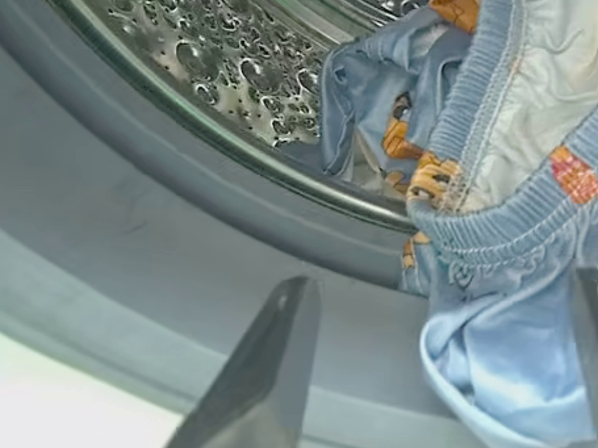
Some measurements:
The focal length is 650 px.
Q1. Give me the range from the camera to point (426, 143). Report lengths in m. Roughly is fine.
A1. 0.22 m from the camera.

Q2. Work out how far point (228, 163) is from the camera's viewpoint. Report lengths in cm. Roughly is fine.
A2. Around 21 cm.

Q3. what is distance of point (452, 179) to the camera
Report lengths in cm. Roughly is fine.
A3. About 20 cm.

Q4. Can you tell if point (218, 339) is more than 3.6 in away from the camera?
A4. Yes

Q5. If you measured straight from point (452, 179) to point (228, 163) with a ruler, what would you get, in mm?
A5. I get 72 mm.

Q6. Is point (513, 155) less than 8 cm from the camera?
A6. No

